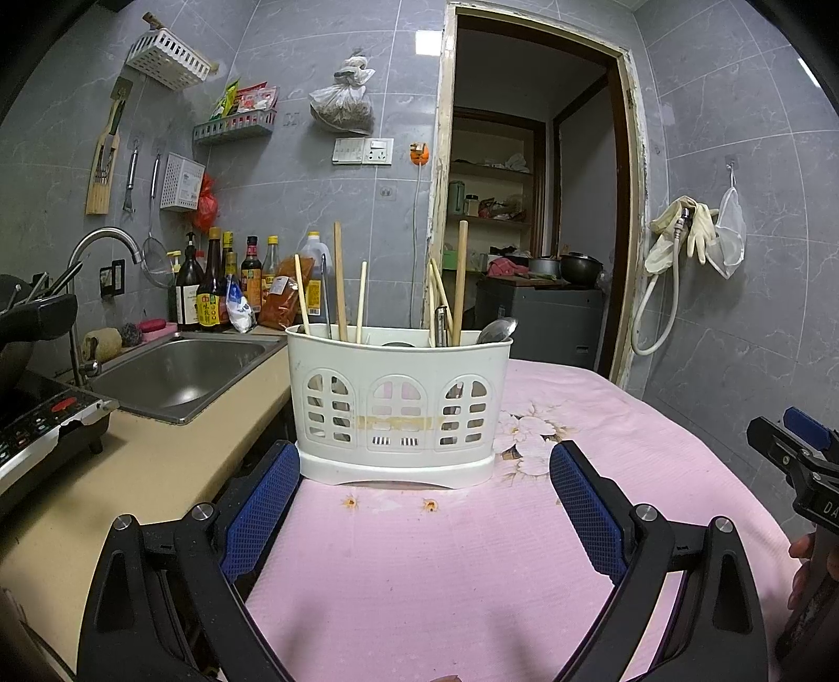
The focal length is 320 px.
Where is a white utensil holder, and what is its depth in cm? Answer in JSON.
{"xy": [399, 409], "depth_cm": 23.8}
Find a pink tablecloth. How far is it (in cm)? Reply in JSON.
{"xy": [420, 567], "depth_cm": 17.5}
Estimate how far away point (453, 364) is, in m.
0.234
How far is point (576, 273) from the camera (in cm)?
134.3
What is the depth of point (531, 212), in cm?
199.6
